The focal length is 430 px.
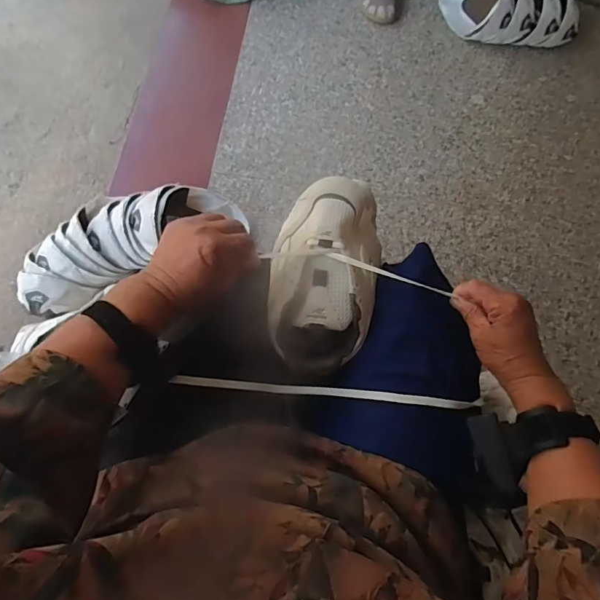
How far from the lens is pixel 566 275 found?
0.95 m

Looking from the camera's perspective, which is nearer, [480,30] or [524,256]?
[524,256]

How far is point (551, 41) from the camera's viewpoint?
1.11m

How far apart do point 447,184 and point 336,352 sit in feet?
2.35

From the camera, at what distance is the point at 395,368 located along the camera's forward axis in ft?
1.54

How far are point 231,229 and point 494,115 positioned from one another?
96.4 centimetres

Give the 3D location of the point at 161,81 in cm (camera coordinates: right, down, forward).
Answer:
(-35.6, -56.6, 111.7)

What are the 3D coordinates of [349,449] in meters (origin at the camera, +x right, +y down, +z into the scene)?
(0.049, 0.145, 0.426)

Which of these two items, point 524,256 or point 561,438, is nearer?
point 561,438

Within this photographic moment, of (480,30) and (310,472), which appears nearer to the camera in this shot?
(310,472)

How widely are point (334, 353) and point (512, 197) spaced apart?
77.4cm

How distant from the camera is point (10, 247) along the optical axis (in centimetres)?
101.8

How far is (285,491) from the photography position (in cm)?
34.2

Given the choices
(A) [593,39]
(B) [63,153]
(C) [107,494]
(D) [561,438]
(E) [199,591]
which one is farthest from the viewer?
(A) [593,39]

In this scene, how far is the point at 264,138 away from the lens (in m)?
1.06

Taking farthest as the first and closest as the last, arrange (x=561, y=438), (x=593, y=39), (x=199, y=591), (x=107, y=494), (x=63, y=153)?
(x=593, y=39) > (x=63, y=153) > (x=107, y=494) > (x=561, y=438) > (x=199, y=591)

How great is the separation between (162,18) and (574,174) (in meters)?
1.17

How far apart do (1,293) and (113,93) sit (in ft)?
1.88

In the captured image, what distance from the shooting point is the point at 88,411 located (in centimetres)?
34.3

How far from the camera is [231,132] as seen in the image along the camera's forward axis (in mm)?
1061

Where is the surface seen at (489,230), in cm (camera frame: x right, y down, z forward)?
(44.3, -16.3, 98.2)

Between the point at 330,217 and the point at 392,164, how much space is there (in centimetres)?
63.2

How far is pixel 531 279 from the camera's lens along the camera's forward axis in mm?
947
